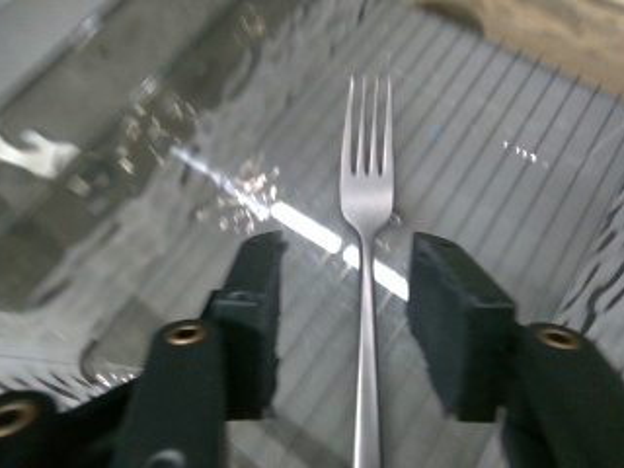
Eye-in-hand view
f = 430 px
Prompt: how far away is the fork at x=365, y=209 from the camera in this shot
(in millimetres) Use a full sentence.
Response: The range from the camera to the fork at x=365, y=209 is 184 mm.

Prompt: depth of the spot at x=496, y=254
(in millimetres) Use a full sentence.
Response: The estimated depth of the spot at x=496, y=254 from the camera is 178 mm.

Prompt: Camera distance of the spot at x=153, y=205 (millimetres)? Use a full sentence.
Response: The scene depth at the spot at x=153, y=205 is 190 mm.

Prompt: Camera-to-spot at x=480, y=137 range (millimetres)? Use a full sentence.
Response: The z-distance from the camera to the spot at x=480, y=137 is 199 mm.

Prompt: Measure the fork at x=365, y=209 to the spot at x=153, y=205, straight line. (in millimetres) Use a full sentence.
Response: The straight-line distance between the fork at x=365, y=209 and the spot at x=153, y=205 is 95 mm.

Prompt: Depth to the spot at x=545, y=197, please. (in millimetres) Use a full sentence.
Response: From where the picture was taken, the spot at x=545, y=197 is about 186 mm away.

